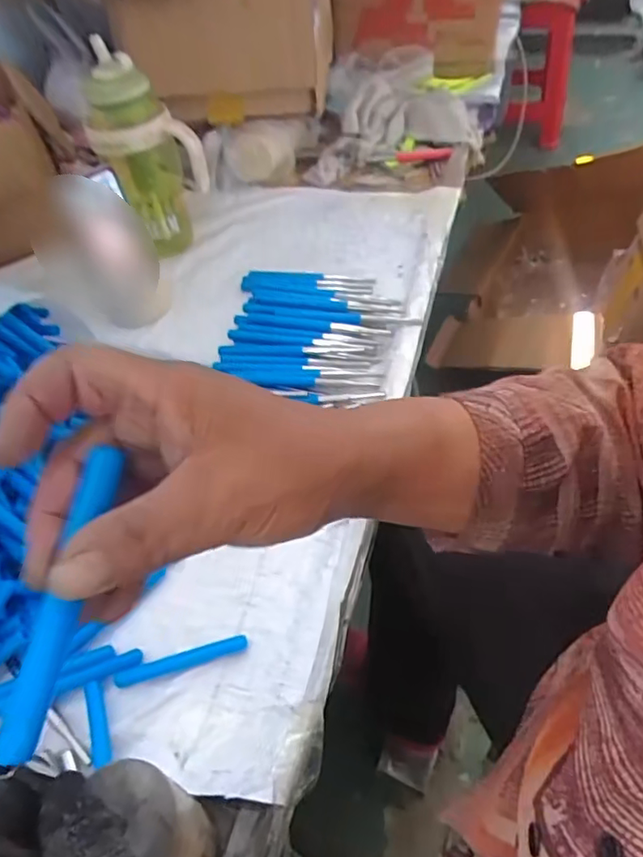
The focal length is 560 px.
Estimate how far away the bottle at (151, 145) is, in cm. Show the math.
Opposite edges: (92, 34), (178, 254)
Actual size ≈ 31.3 cm
Size in the image = √((178 - 92)² + (254 - 34)²) = 236 px
Distance from the camera = focal length × actual size / size in the image = 560 × 31.3 / 236 = 74.3 cm
